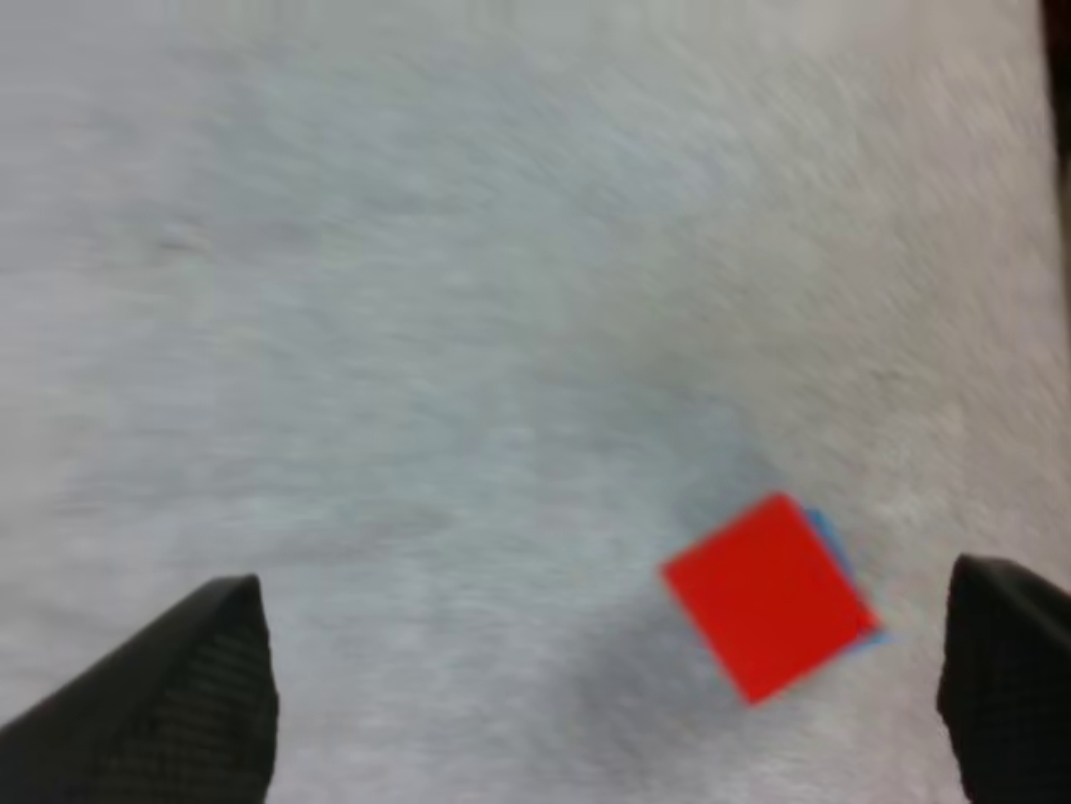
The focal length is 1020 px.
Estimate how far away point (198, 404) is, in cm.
31.7
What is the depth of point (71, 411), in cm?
31.8
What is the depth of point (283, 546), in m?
0.31
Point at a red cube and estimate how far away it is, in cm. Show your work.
Position in the image: (768, 593)
Edges: (727, 523), (820, 664)
Size in the image = √((820 − 727)² + (664 − 523)²) = 169 px
True size ≈ 3.9 cm
Distance = focal length × true size ÷ size in the image = 1020 × 3.9 ÷ 169 = 23.5 cm
